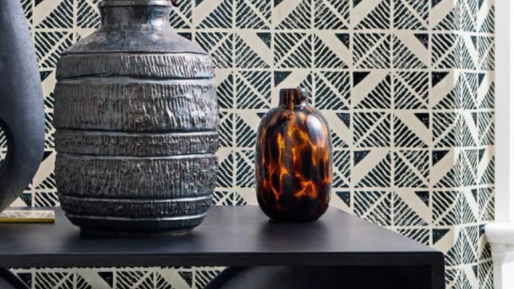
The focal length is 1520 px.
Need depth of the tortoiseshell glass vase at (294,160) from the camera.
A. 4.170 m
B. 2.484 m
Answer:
B
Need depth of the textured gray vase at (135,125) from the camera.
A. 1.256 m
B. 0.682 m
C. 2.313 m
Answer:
C
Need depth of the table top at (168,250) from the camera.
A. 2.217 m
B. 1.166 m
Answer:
A
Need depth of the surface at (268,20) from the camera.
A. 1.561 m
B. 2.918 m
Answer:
B
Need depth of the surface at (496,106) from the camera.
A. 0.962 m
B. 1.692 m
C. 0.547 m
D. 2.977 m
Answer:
D
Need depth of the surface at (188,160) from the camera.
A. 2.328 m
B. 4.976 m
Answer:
A
